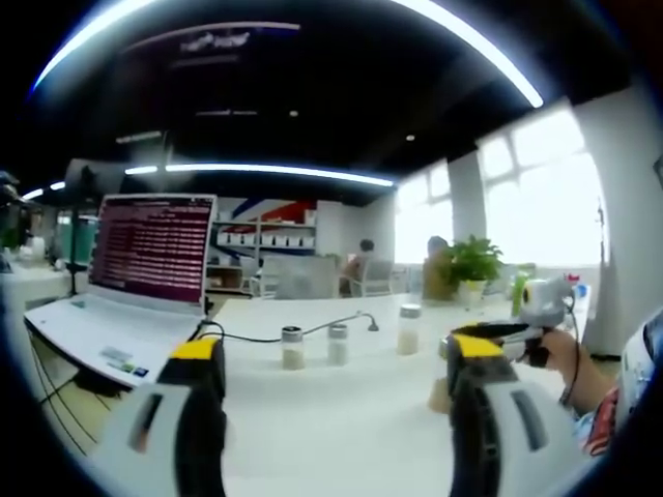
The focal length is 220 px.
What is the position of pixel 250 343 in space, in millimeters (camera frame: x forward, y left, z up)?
(518, 239, -268)

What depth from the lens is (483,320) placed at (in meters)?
0.671

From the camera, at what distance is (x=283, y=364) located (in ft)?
1.339

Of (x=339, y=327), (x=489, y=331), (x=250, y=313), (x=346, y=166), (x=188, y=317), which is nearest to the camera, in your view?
(x=489, y=331)

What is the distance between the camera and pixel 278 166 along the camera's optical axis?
3.468 m

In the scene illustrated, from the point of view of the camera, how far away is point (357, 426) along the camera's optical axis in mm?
228

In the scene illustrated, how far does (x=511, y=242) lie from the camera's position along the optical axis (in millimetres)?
1997

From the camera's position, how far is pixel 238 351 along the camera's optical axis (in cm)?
45.0

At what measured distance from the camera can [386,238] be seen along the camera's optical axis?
4906 millimetres

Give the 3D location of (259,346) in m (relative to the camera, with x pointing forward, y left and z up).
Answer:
(0.505, 0.207, -0.268)

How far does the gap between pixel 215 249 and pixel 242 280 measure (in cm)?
212.1

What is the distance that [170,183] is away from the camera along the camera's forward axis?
3864 millimetres

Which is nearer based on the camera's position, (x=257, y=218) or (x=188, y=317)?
(x=188, y=317)

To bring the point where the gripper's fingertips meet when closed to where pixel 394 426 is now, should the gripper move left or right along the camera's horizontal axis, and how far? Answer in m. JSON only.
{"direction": "right", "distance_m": 0.084}

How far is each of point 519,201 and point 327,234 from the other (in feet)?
14.345

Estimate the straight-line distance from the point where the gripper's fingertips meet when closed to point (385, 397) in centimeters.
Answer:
29.1

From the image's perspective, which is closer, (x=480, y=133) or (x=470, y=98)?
(x=470, y=98)

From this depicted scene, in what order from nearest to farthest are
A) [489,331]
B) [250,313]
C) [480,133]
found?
[489,331] < [250,313] < [480,133]

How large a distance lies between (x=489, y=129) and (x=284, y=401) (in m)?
3.398

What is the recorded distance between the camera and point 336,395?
1.033 ft

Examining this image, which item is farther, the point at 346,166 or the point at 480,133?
the point at 346,166

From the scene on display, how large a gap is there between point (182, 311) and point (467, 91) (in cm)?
272.3

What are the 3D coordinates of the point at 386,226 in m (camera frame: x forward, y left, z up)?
(4.933, -1.153, 0.448)

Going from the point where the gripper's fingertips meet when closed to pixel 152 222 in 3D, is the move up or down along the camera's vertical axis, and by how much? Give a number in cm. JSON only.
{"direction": "up", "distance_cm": 10.0}

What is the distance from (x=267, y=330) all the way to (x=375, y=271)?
228.6cm

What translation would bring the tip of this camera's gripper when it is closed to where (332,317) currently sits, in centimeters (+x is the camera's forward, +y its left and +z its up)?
(72.9, 1.9, -24.4)

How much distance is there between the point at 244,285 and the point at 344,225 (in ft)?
10.562
